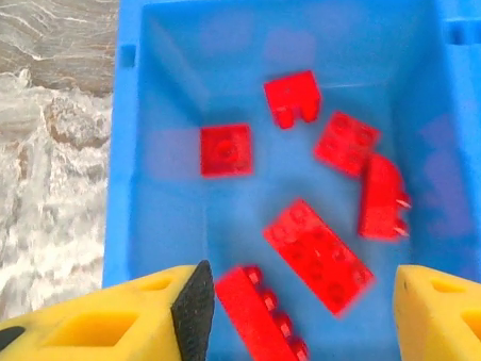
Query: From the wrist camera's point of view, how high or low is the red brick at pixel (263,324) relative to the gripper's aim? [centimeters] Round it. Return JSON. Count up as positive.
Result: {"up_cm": -11}
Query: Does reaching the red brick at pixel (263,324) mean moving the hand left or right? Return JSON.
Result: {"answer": "left"}
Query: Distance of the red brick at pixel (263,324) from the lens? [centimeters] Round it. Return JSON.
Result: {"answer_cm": 22}
